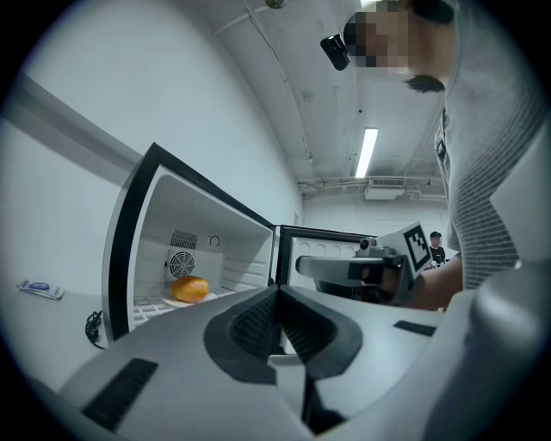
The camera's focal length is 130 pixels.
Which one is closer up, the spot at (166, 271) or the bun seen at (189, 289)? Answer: the bun seen at (189, 289)
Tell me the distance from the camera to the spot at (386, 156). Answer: about 2.80 meters
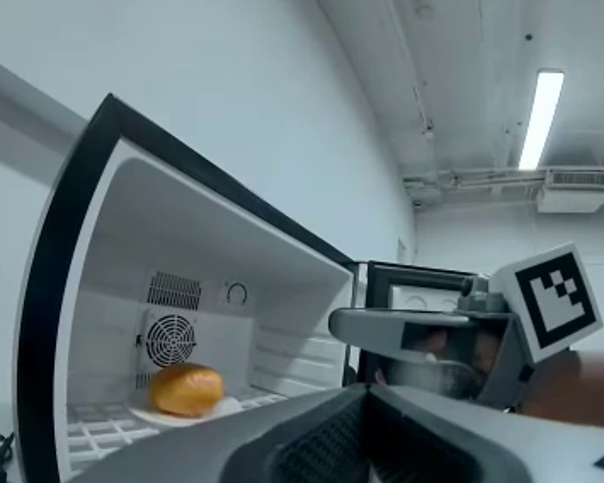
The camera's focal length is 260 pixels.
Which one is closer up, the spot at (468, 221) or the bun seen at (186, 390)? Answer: the bun seen at (186, 390)
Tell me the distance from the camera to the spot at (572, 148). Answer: about 2.43 meters
